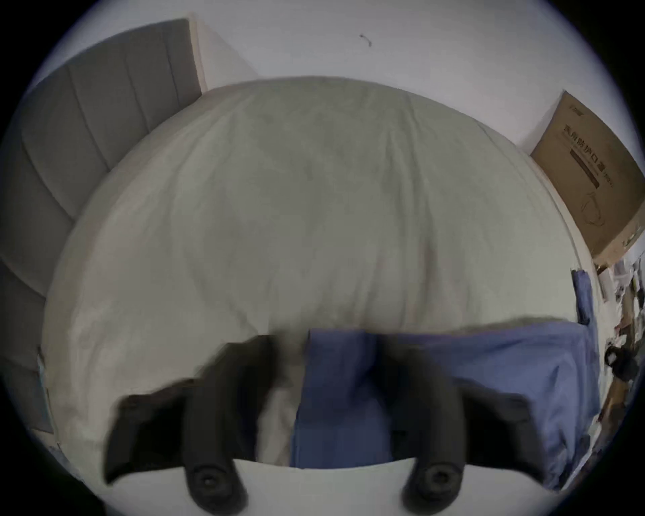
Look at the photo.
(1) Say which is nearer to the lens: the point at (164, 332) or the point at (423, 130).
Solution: point at (164, 332)
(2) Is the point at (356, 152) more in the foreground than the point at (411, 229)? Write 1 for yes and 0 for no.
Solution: 0
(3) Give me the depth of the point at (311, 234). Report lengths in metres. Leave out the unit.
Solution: 0.135
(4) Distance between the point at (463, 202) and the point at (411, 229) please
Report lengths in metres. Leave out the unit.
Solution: 0.094
